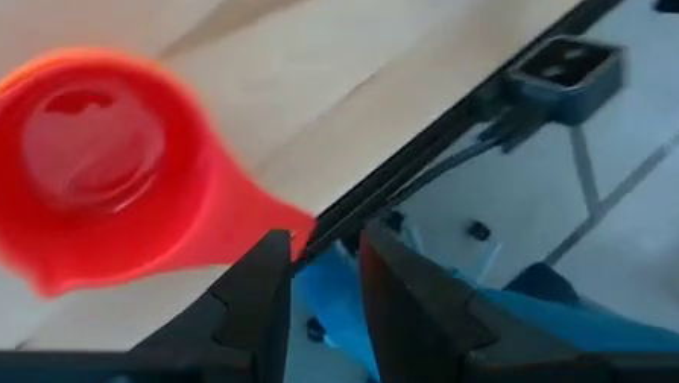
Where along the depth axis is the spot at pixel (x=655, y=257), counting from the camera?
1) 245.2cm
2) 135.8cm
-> 1
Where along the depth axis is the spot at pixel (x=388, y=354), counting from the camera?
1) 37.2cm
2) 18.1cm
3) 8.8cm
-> 3
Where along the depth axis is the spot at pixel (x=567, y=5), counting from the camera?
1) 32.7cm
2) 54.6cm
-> 1
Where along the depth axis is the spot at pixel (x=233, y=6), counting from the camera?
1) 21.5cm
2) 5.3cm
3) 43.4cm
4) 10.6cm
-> 1
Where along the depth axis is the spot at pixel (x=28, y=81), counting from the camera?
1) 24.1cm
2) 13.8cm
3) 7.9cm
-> 2
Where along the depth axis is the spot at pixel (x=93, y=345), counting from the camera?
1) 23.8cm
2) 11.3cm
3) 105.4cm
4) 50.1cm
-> 1
